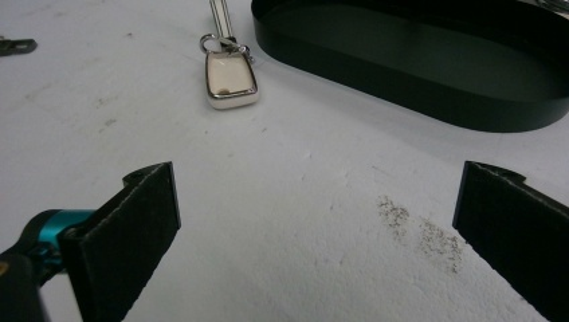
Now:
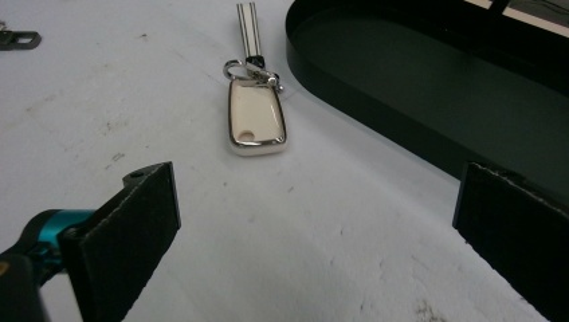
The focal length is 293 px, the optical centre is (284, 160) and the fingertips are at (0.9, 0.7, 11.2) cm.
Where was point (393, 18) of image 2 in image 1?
[347, 1]
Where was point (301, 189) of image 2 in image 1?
[273, 129]
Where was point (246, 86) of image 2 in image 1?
[220, 58]
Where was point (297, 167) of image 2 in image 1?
[269, 113]
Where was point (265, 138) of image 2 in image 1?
[238, 90]
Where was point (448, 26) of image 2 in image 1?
[393, 2]
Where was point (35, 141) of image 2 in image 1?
[34, 118]
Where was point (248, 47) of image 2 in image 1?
[221, 30]
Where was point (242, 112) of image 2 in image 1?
[217, 75]
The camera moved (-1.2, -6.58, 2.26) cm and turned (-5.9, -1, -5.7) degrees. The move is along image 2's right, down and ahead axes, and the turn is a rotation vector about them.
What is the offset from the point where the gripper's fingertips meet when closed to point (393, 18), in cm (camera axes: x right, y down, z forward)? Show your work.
Match in image 1: (347, 1)
Lens distortion: small
Without the rotation = (347, 1) rotated by (5.9, 1, 5.7) degrees = (375, -33)
Shift in y = -33 - 18 = -51 px
Pixels from centre = -33 - 160 = -193 px
Depth = (focal length * move down - pixels from centre * move ahead) / shift = (293 * (-6.58) - (-193) * 2.26) / (-51) = (-1927.94 - (-436.18)) / (-51) = -1491.76 / (-51) = 29.3 cm
Right of the camera ≈ 11.0 cm
Down from the camera ≈ -14.3 cm
From the fingertips = (right, down, depth) - fingertips = (11.0, -14.3, 29.3) - (0.9, 0.7, 11.2) = (10.1, -15.0, 18.1) cm
Between the fingers? no
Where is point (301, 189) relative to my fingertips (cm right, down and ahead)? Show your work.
Match in image 1: (273, 129)
Lens distortion: small
Without the rotation = (273, 129) rotated by (5.9, 1, 5.7) degrees = (283, 97)
Shift in y = 97 - 189 = -92 px
Pixels from centre = 97 - 160 = -63 px
Depth = (focal length * move down - pixels from centre * move ahead) / shift = (293 * (-6.58) - (-63) * 2.26) / (-92) = (-1927.94 - (-142.38)) / (-92) = -1785.56 / (-92) = 19.4 cm
Right of the camera = (x - centre x) * depth / focal length = (301 - 284) * 19.4 / 293 = 1.1 cm
Down from the camera = (y - centre y) * depth / focal length = (189 - 160) * 19.4 / 293 = 1.9 cm
From the fingertips = (right, down, depth) - fingertips = (1.1, 1.9, 19.4) - (0.9, 0.7, 11.2) = (0.2, 1.2, 8.2) cm
Between the fingers? no
